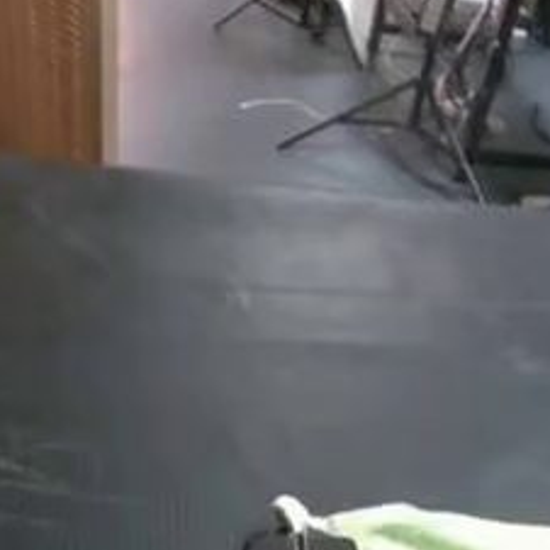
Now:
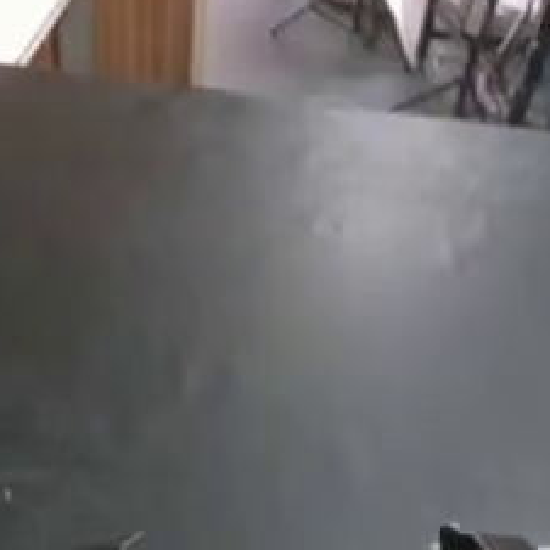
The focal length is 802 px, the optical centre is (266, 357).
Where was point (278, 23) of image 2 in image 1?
[222, 16]
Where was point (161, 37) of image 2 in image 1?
[67, 52]
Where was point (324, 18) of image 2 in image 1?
[271, 11]
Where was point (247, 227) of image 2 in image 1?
[131, 449]
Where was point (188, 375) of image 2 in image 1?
out of view
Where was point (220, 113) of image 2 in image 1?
[105, 206]
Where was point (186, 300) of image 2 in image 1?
out of view
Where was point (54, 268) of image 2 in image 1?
out of view
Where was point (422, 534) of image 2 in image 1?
out of view
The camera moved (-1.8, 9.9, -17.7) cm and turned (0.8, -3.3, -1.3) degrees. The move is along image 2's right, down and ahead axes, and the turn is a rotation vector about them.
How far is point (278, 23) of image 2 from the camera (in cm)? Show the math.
In image 1: (222, 16)
Lens distortion: small
With the camera's turn undone = (222, 16) rotated by (-0.8, 3.3, 1.3) degrees = (276, 29)
Disparity in y = 29 - 23 = 6 px, too small to triangulate
Depth ≈ 337.8 cm
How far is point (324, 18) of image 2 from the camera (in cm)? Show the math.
In image 1: (271, 11)
Lens distortion: small
With the camera's turn undone = (271, 11) rotated by (-0.8, 3.3, 1.3) degrees = (325, 24)
Disparity in y = 24 - 18 = 6 px, too small to triangulate
Depth ≈ 347.8 cm
